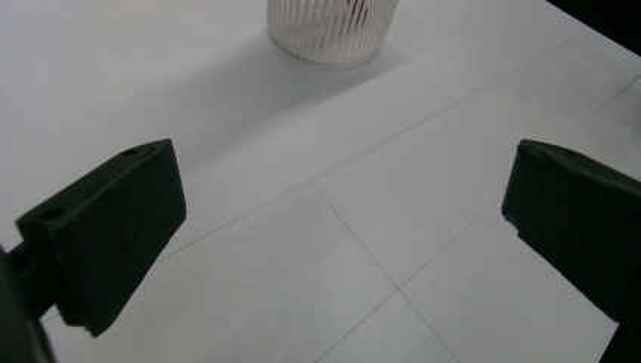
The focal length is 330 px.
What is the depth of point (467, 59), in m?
0.375
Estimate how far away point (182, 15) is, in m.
0.313
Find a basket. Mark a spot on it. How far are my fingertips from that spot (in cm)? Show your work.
Where the fingertips would meet: at (335, 167), depth ≈ 10.8 cm
Basket: at (333, 29), depth ≈ 28.0 cm
Ahead = object depth - fingertip depth = 28.0 - 10.8 = 17.2 cm
Right of the fingertips ≈ 0.6 cm
Down from the fingertips ≈ -12.5 cm
Total distance = sqrt(ahead^2 + right^2 + down^2) = sqrt(17.2^2 + 0.6^2 + (-12.5)^2) = 21.3 cm
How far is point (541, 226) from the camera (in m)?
0.078
